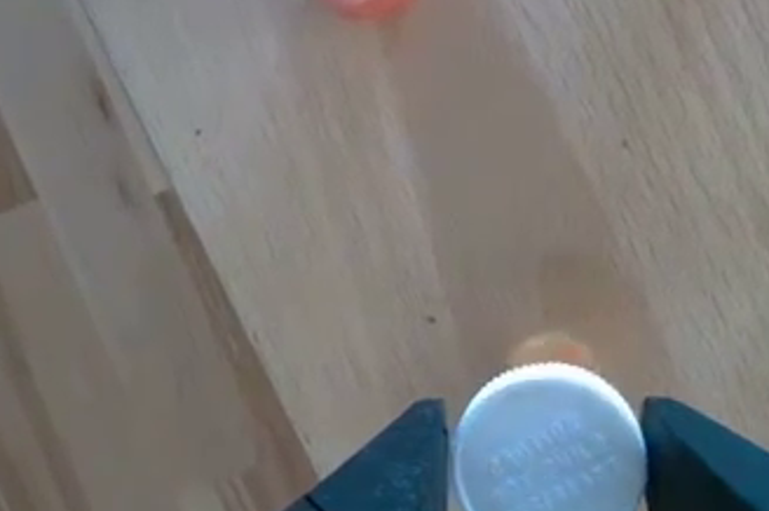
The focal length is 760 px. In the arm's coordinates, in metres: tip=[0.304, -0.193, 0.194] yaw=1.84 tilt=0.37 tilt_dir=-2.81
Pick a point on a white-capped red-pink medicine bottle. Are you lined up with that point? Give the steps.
White-capped red-pink medicine bottle: at (545, 465)
Where the gripper would land: (557, 427)
Gap right in the picture ≈ -0.003 m
Gap up in the picture ≈ -0.003 m
Picture right, in the arm's axes = (cos(yaw), sin(yaw)) = (cos(1.84), sin(1.84)) = (-0.266, 0.964)
Picture up, in the arm's axes = (-sin(yaw), cos(yaw)) = (-0.964, -0.266)
Move = gap right × picture right + gap up × picture up = -0.003 × (-0.266, 0.964) + (-0.003) × (-0.964, -0.266) = (0.004, -0.002) m
New position = tip + move = (0.304, -0.193) + (0.004, -0.002) = (0.308, -0.195) m
Length of the move = √(0.004² + (-0.002)²) = 0.004 m
Lined up (within 0.02 m)? 0.004 < 0.02, so yes
